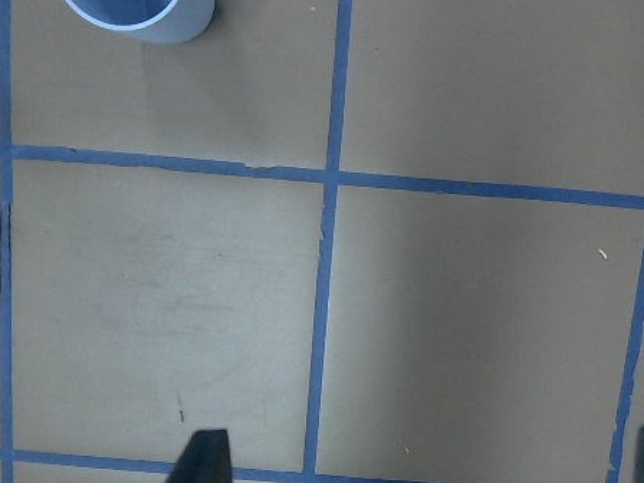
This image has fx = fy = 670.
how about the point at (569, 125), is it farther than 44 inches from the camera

No

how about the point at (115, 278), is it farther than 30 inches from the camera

No

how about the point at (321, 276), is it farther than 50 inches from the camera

No

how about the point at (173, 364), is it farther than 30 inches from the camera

No

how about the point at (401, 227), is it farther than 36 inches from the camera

No

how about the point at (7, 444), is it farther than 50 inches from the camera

No

